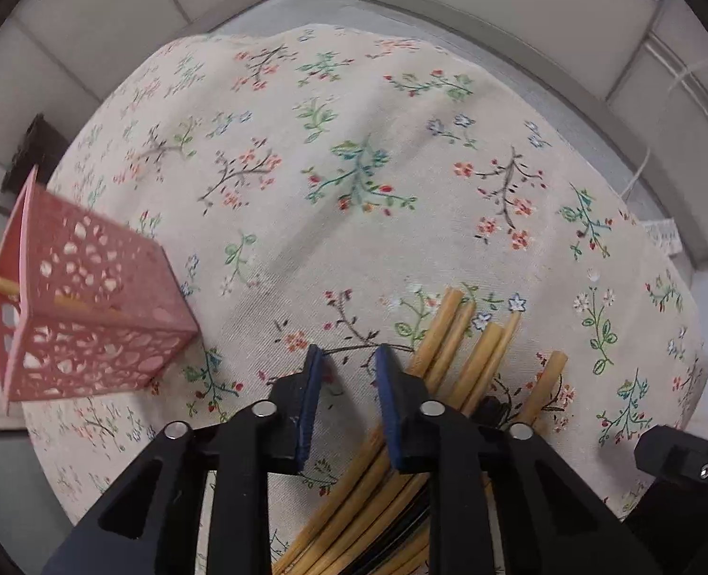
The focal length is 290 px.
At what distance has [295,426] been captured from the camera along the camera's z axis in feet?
0.242

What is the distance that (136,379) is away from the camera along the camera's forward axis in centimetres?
12.3

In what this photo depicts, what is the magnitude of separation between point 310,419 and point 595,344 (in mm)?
138

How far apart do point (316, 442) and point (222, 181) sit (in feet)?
0.498

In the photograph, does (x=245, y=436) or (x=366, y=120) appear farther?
(x=366, y=120)

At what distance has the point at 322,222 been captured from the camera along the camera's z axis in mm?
136

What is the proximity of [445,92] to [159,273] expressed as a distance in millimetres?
192

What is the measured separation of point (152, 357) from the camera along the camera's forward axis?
0.120m

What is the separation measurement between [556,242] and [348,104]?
13.7cm

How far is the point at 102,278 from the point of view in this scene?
8.5 cm

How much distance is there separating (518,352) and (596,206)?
0.322 ft

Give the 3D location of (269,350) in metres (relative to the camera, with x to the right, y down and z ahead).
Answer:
(-0.039, 0.029, 0.130)

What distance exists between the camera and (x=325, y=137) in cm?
14.3

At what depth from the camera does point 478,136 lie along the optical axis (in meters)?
0.135

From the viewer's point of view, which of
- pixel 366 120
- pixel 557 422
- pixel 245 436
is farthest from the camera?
pixel 366 120

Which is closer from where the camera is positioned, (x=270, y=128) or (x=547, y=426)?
(x=547, y=426)

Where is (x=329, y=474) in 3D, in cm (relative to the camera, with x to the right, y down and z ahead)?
(-1.1, 8.7, 11.6)

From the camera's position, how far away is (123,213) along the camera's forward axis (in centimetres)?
16.1

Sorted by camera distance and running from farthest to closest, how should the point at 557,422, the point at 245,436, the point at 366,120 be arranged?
the point at 366,120 → the point at 557,422 → the point at 245,436

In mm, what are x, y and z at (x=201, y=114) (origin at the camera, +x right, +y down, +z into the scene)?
(-112, -127, 165)

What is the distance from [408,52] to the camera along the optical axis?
0.485ft

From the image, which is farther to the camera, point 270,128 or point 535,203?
point 270,128

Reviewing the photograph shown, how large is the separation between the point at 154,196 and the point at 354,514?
226 mm
